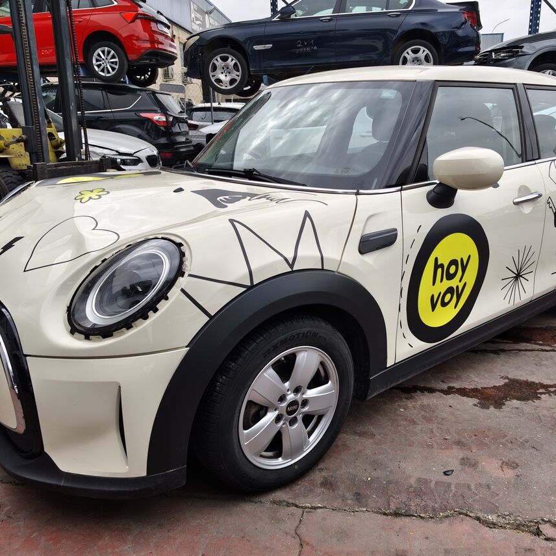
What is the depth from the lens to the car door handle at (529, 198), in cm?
230.8
